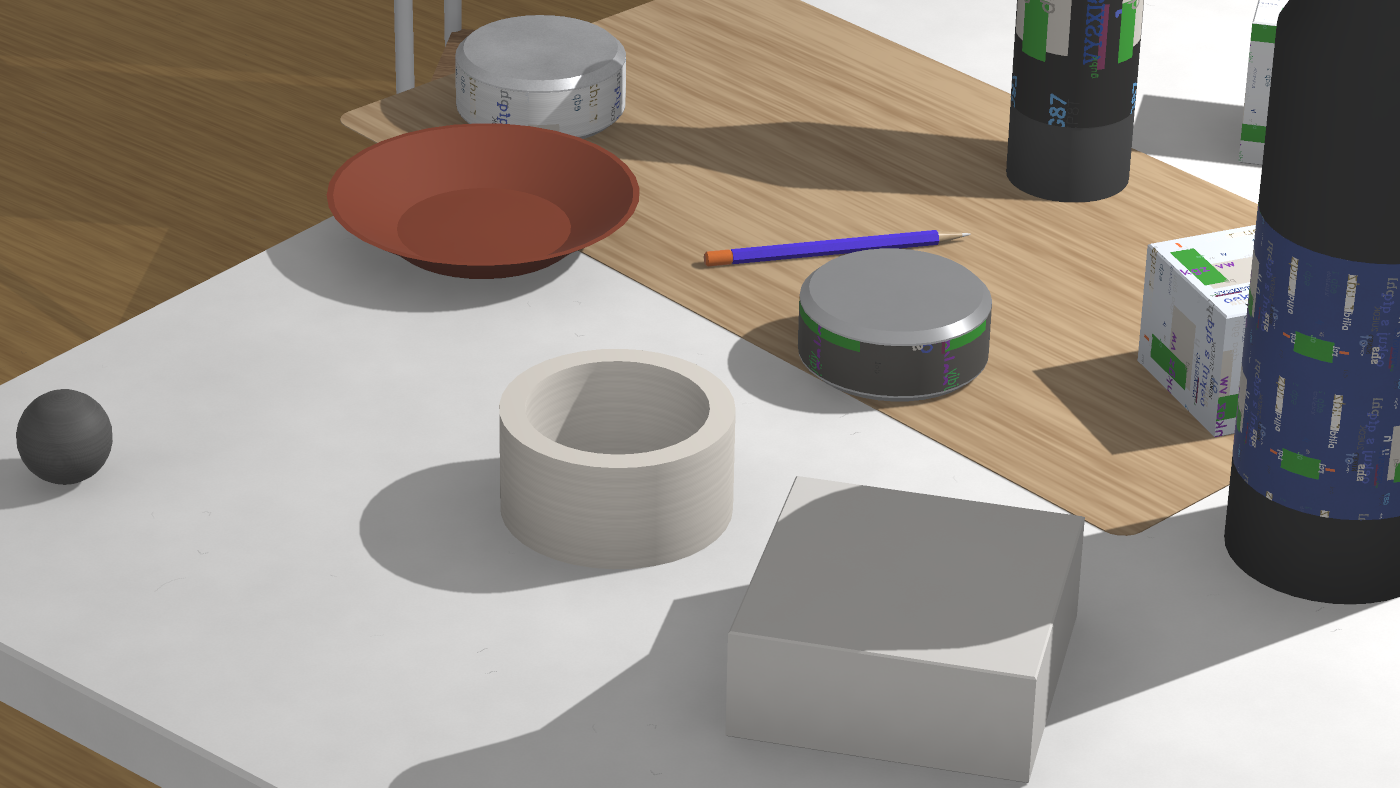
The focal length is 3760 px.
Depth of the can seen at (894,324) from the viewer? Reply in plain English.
The depth of the can seen at (894,324) is 1.63 metres.
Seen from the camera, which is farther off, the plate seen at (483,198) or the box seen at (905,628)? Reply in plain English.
Of the plate seen at (483,198) and the box seen at (905,628), the one sitting further away is the plate.
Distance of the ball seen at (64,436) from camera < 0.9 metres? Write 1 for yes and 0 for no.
0
